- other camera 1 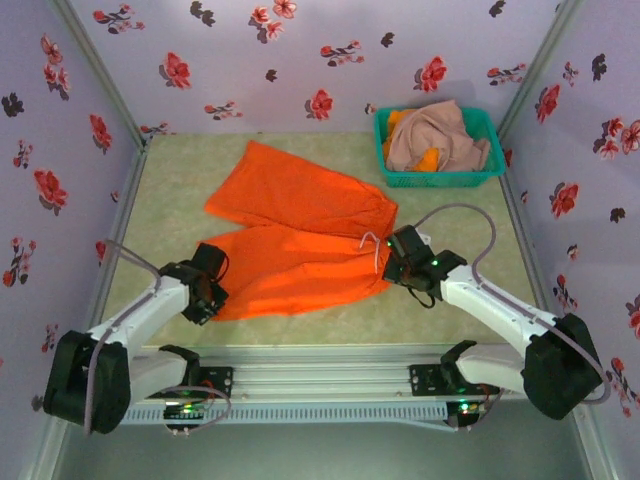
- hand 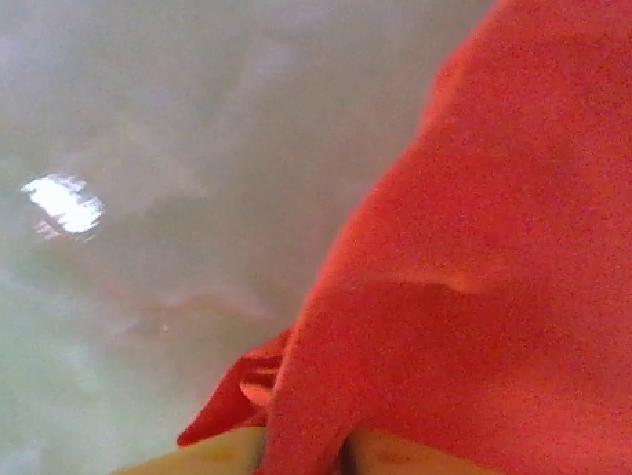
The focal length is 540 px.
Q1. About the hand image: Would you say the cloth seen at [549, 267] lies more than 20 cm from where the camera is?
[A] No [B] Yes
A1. A

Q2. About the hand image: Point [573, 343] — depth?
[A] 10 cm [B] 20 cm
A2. A

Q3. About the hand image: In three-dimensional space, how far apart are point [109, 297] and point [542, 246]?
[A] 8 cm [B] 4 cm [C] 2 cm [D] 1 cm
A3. A

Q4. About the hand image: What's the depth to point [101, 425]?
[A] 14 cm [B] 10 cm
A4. B

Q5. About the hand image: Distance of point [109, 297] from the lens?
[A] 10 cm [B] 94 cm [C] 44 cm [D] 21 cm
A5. A

